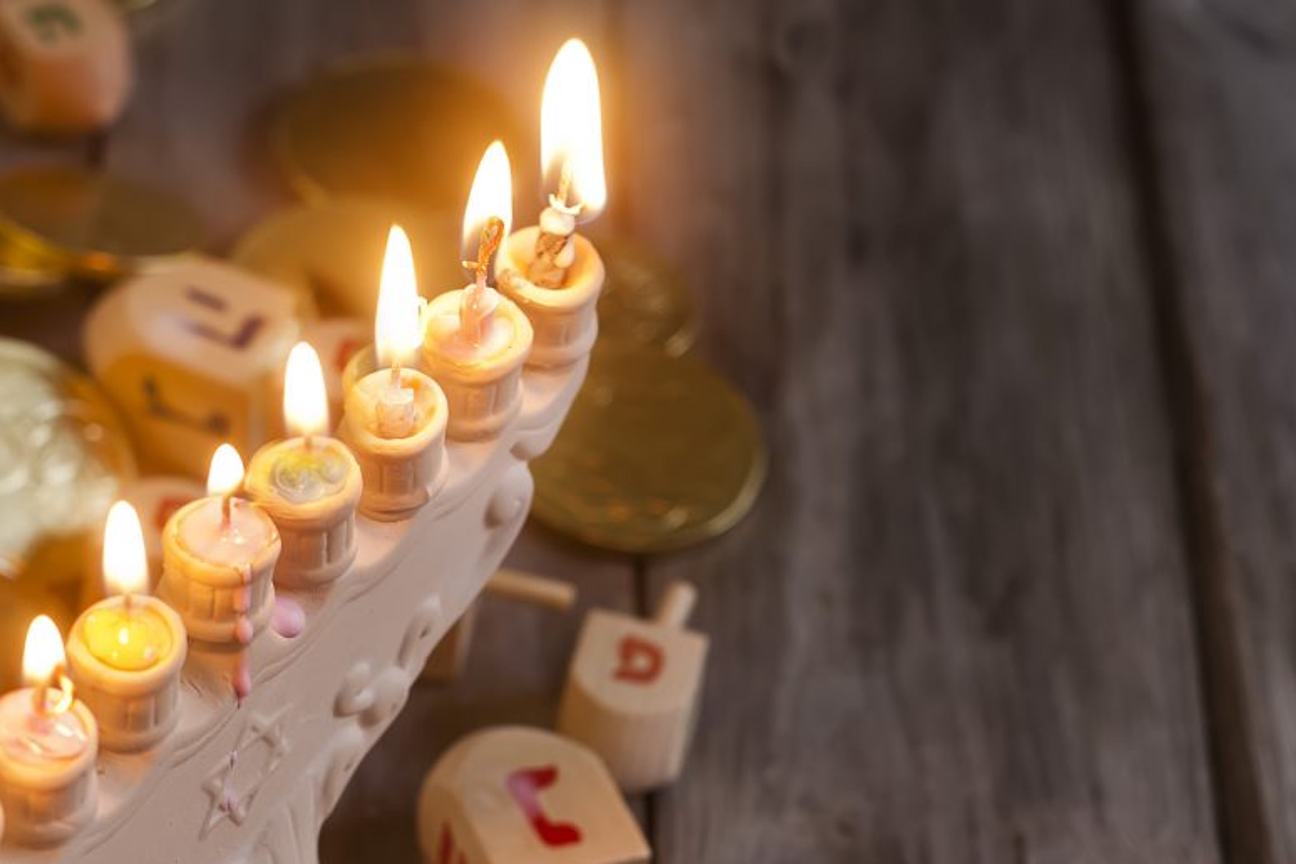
Which has more distance from the camera: the white candle in holder at [128, 647] or the gold coin at [394, 133]?
Answer:
gold coin
Camera distance of the wooden dreidel at [528, 841]? Give it in centimetres. Leave out the unit.
Answer:
62.1
Let me know whether the point at [610, 406] is farther from the camera than 50 cm. Write 1 for yes and 0 for no.
Answer:
1
Measure the candle at [573, 201] to the gold coin at [394, 133], straight line. Give it in centimetres. Leave out the unit.
Answer:
19.8
How distant is the wooden dreidel at [528, 841] from the white candle in holder at [128, 647]? Give it in centimetres. Leave out the unit.
Answer:
12.6
Tell me how far into the scene the candle at [573, 201] sits, measured from the camera. Give it in centimetres. Leave out the unit.
Answer:
55.3
what's the real distance the point at [17, 560] to the point at [610, 406]
Give it in centimetres. Leave out the unit.
Answer:
11.5
What's the camera depth reading for the point at [519, 123]? Give it in centimetres. Leave out the unit.
Answer:
75.4
